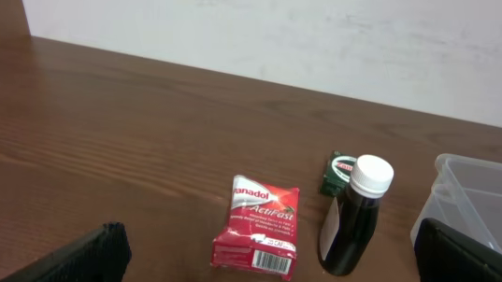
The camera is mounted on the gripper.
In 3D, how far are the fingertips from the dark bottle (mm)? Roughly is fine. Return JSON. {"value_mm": 165}
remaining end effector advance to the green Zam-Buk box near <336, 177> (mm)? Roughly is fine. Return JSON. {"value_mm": 221}
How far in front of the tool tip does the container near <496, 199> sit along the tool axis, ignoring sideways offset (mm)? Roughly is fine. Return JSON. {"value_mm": 155}
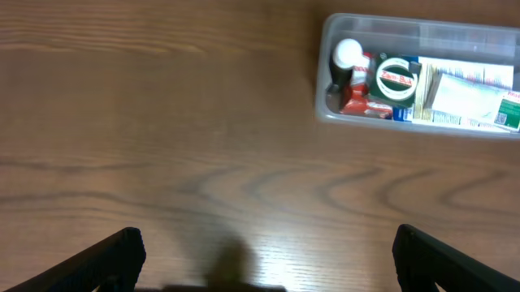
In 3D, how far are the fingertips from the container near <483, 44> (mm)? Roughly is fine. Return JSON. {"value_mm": 421}
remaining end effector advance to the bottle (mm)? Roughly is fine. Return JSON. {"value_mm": 251}
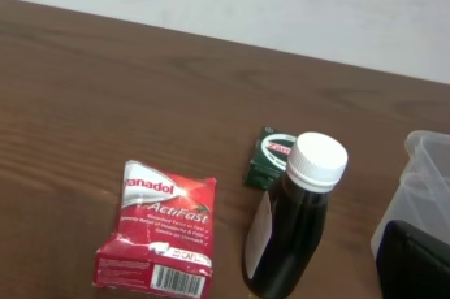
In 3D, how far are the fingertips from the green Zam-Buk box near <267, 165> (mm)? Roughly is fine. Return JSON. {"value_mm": 271}
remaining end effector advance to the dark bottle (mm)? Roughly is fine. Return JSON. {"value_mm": 113}
